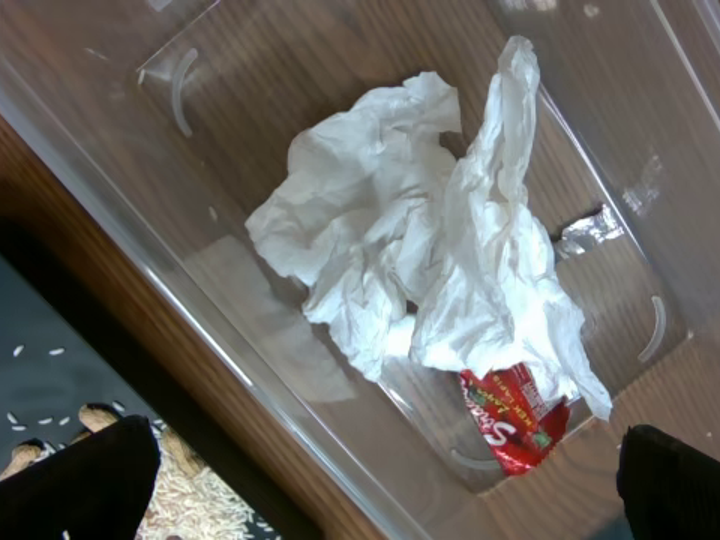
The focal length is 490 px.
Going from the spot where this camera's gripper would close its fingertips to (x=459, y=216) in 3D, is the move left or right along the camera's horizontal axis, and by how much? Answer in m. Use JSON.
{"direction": "right", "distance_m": 0.032}

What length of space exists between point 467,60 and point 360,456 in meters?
0.216

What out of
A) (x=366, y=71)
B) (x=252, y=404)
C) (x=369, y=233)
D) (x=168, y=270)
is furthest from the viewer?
(x=252, y=404)

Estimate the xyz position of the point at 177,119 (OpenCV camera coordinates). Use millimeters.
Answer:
(-85, -70, 233)

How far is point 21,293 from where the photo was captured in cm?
24.0

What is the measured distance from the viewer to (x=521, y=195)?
0.561 feet

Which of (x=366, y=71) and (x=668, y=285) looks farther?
(x=668, y=285)

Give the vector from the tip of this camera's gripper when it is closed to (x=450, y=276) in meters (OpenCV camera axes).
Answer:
(0.030, -0.031, 0.090)

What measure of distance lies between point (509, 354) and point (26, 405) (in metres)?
0.236

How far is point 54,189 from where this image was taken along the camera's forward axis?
237mm

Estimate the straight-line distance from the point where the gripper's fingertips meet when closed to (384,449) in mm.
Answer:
190

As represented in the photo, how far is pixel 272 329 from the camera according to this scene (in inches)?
10.02

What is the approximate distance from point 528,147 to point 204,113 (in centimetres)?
15.1

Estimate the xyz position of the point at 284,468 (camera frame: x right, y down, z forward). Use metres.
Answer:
(-0.041, 0.109, 0.269)

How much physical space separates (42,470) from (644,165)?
27.0 cm

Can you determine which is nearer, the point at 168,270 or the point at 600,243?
the point at 168,270

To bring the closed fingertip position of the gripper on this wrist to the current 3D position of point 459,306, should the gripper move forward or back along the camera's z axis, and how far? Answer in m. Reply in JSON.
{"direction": "forward", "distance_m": 0.092}

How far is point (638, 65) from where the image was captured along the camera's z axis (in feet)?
0.715

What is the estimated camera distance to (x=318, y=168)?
226mm

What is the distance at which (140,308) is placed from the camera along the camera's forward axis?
0.816 feet

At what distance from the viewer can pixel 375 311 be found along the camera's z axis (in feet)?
0.715

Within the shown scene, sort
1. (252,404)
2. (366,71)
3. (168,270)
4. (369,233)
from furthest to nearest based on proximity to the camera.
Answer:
(252,404) → (366,71) → (369,233) → (168,270)

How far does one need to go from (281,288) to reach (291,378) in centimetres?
4.9

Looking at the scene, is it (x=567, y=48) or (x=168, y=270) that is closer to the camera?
(x=168, y=270)

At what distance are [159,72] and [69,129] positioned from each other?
46mm

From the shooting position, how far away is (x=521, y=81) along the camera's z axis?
0.160 metres

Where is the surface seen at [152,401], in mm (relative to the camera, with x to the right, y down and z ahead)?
(-104, 66, 250)
